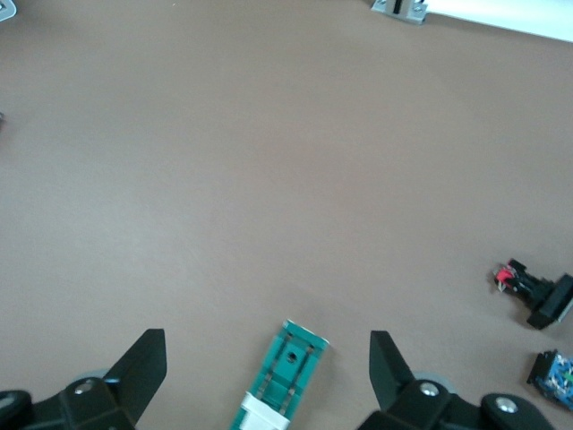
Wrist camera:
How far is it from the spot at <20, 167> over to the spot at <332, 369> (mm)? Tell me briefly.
~463 mm
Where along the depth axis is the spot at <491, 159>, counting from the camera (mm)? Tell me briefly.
419 mm or so.
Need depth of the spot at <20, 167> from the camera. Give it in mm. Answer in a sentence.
The camera is 451 mm from the spot at <20, 167>.
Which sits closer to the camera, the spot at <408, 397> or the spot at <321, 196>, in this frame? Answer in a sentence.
That would be the spot at <408, 397>.
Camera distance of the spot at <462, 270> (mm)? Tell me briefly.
About 363 mm from the camera.
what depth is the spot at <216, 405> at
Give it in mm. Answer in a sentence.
It's roughly 322 mm from the lens.
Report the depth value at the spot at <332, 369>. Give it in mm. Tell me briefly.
Around 329 mm.
